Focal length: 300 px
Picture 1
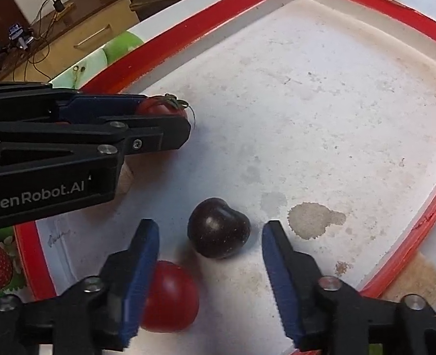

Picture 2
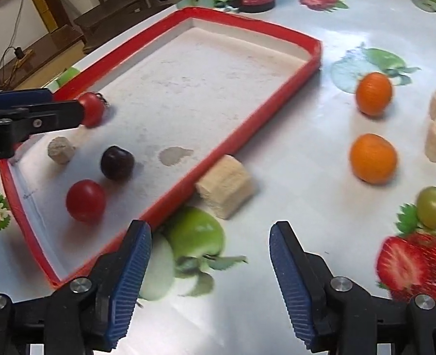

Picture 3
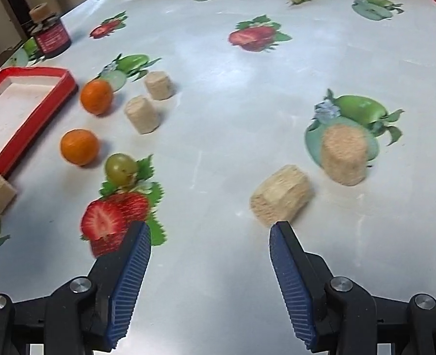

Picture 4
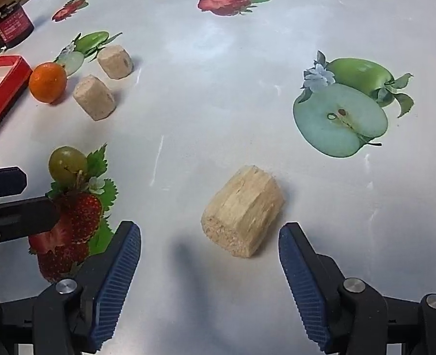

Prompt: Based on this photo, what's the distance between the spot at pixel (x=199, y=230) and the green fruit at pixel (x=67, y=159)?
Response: Just about 9.2 centimetres.

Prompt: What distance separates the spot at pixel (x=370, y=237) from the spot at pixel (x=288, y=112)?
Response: Roughly 9.1 centimetres.

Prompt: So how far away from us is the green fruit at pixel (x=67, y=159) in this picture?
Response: I'd estimate 16.6 centimetres.

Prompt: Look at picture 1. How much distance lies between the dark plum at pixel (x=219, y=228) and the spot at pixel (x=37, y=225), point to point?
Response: Approximately 12.9 centimetres.

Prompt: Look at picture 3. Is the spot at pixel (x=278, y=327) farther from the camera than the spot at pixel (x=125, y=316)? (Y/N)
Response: Y.

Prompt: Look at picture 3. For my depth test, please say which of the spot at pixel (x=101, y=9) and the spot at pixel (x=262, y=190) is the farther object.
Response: I'd go with the spot at pixel (x=101, y=9).

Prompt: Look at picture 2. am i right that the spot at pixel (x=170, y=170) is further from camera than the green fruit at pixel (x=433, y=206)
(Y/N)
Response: Y.

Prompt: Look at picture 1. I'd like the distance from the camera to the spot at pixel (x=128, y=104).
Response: 16.8 centimetres from the camera.

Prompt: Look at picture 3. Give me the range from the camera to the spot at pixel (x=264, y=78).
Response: Depth: 27.9 centimetres.

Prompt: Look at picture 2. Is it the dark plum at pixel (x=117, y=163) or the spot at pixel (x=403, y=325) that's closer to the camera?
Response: I'd say the spot at pixel (x=403, y=325).

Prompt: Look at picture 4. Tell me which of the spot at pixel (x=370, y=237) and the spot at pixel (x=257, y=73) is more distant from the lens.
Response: The spot at pixel (x=257, y=73) sits farther back.

